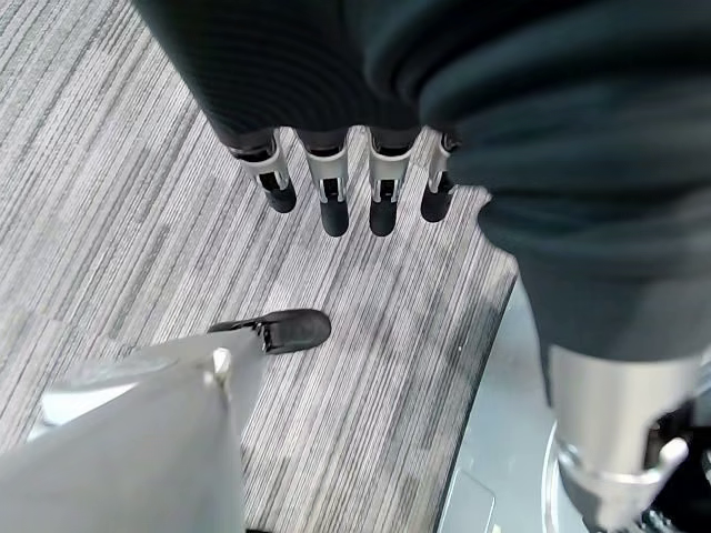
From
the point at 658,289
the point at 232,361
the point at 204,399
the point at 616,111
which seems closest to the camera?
the point at 616,111

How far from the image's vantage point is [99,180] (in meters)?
0.45

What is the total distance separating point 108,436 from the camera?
4.11 inches

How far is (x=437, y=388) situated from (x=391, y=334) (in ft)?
0.37

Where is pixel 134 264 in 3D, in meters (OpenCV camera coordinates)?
(-0.303, -0.030, 0.458)

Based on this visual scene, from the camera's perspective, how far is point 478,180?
0.07m

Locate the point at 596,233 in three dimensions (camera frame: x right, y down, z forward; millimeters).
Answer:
(45, -10, 67)

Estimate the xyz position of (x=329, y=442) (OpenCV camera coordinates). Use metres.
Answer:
(-0.050, 0.226, 0.502)

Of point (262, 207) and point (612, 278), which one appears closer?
point (612, 278)

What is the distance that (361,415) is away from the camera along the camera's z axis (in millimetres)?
514

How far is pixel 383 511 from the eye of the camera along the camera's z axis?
513mm

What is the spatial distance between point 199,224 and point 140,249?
0.08 m

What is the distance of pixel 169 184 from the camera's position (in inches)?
18.45

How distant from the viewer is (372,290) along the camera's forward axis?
52.7cm

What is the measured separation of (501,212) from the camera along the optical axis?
73mm

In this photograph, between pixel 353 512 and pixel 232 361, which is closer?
pixel 232 361

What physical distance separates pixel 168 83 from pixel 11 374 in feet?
1.39

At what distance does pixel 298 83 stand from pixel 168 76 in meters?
0.54

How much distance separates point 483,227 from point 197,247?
470 mm

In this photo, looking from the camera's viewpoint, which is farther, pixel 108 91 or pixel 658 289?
pixel 108 91

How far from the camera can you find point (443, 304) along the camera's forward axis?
1.814 ft

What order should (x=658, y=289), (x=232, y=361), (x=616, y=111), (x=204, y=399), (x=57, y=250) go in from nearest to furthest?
(x=616, y=111) < (x=658, y=289) < (x=204, y=399) < (x=232, y=361) < (x=57, y=250)

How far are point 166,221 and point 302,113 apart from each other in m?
0.47
